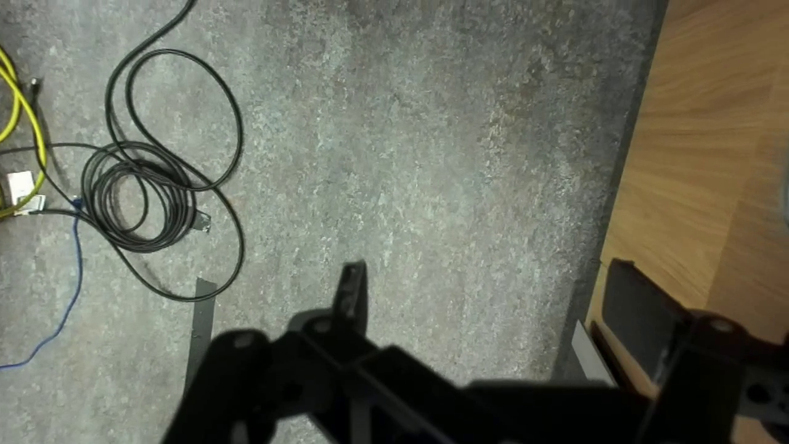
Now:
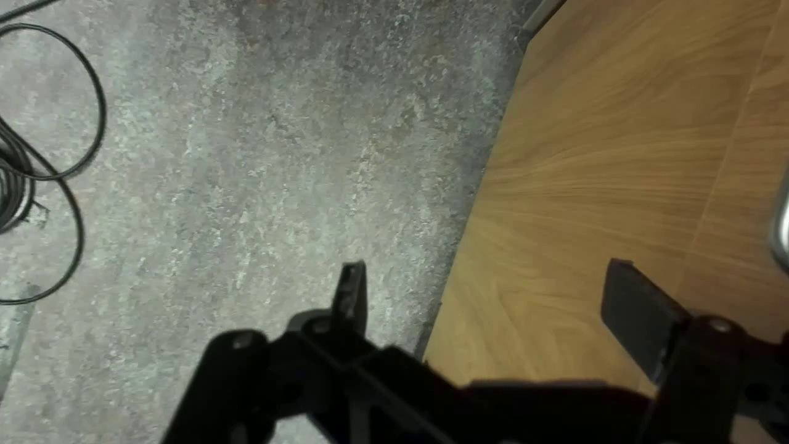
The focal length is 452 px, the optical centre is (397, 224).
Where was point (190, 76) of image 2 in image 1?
[311, 70]
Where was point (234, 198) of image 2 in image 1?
[370, 182]
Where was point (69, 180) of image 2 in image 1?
[222, 187]
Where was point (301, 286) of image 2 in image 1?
[445, 258]
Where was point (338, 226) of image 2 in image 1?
[475, 195]
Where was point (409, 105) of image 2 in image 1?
[535, 58]
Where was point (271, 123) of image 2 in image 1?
[394, 103]
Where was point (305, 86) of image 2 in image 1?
[423, 58]
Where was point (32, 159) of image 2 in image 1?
[188, 173]
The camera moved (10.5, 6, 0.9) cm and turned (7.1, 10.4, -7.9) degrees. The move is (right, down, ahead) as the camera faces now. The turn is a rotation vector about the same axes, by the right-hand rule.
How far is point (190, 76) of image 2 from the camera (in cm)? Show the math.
Match in image 1: (311, 70)
Lens distortion: small
With the camera's turn undone = (311, 70) rotated by (-7.1, -10.4, 7.9) degrees = (246, 108)
Shift in x = 246 - 190 = 56 px
Pixels from centre = 246 - 397 = -151 px
Depth = (focal length * move right - pixels from centre * move ahead) / shift = (452 * 10.5 - (-151) * 0.9) / 56 = (4746 - (-135.9)) / 56 = 4881.9 / 56 = 87.2 cm
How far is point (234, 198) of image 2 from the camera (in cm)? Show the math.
Match in image 1: (370, 182)
Lens distortion: small
With the camera's turn undone = (370, 182) rotated by (-7.1, -10.4, 7.9) degrees = (289, 229)
Shift in x = 289 - 234 = 55 px
Pixels from centre = 289 - 397 = -108 px
Depth = (focal length * move right - pixels from centre * move ahead) / shift = (452 * 10.5 - (-108) * 0.9) / 55 = (4746 - (-97.2)) / 55 = 4843.2 / 55 = 88.1 cm
